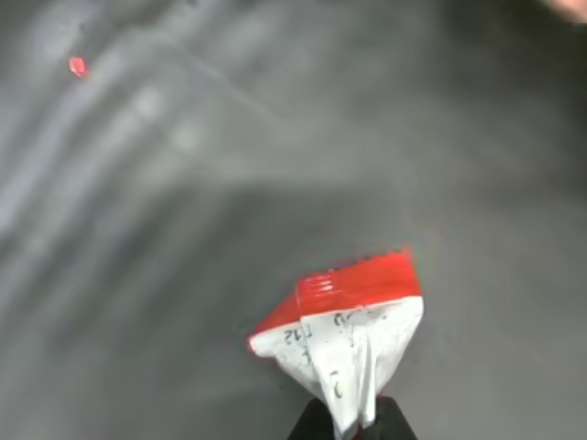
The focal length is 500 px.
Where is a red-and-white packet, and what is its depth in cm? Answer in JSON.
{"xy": [338, 332], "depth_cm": 9.0}
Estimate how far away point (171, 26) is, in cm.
10.9
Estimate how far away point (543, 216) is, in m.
0.111
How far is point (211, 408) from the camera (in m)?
0.111
